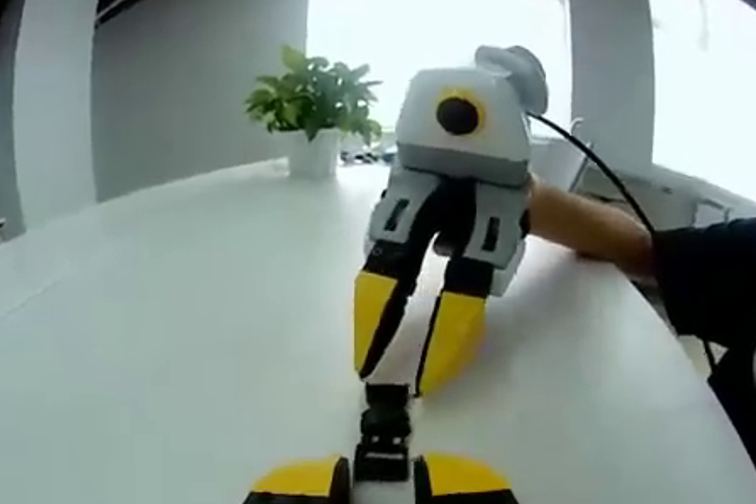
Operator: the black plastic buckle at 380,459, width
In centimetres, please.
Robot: 2.0 cm wide.
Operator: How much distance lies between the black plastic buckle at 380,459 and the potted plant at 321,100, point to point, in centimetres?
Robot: Somewhere around 85.9 cm.
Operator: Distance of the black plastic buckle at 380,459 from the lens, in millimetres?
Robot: 130 mm, roughly.
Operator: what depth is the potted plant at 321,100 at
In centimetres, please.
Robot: About 79.3 cm.
